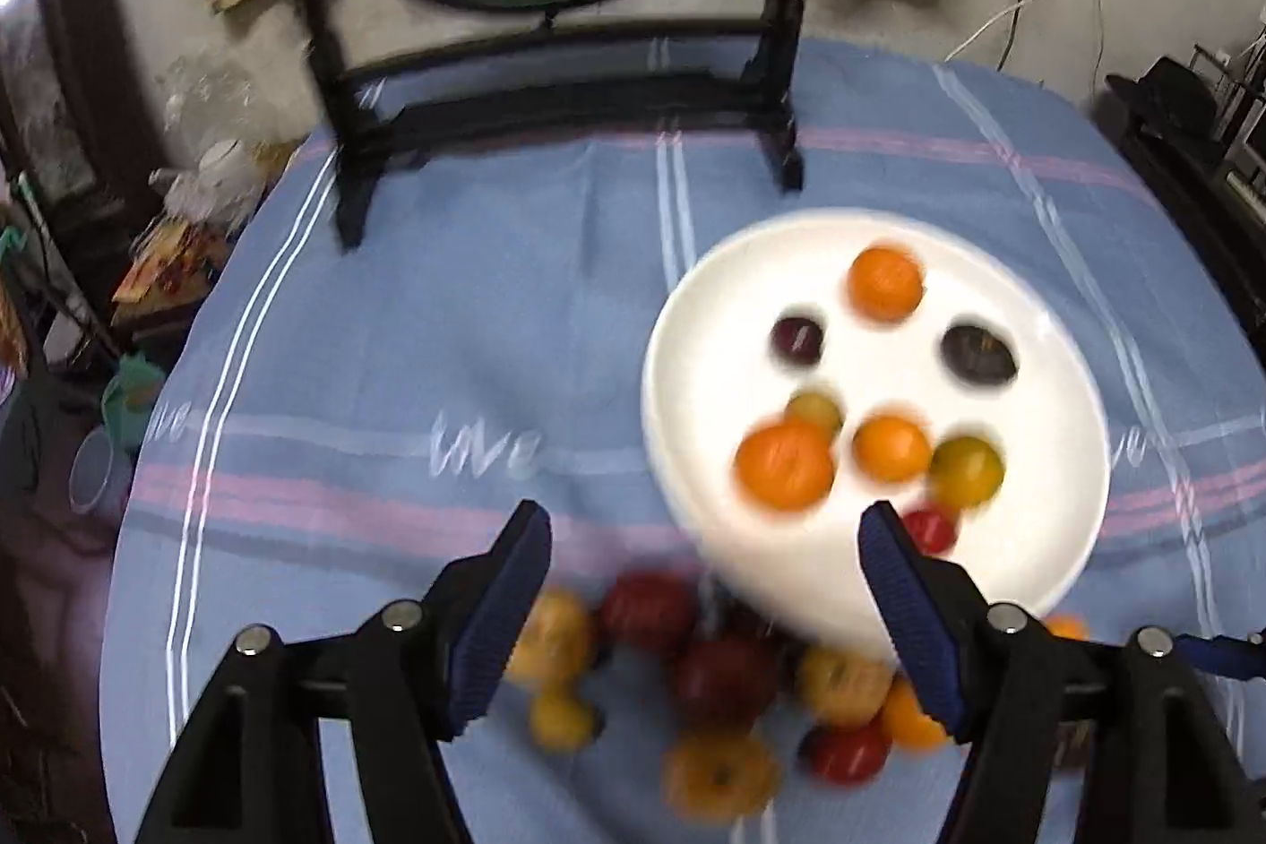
Query: Tell me the width of the small orange fruit at [883, 279] in the real world. [centimeters] Tell me briefly.
Result: Just about 4 cm.
Query: I'd like the distance from the camera to the small orange fruit at [883, 279]. [centimeters] Answer in a sentence.
Result: It's roughly 29 cm from the lens.
Query: What is the distance between the small orange fruit at [883, 279] and the white plate at [714, 380], measured point to point? [centimeters] Answer in a sentence.
Result: The distance is about 11 cm.
Query: Which is farther away in this picture, the dark red fruit at [725, 679] or the white plate? Answer in a sentence.
Result: The farther one is the white plate.
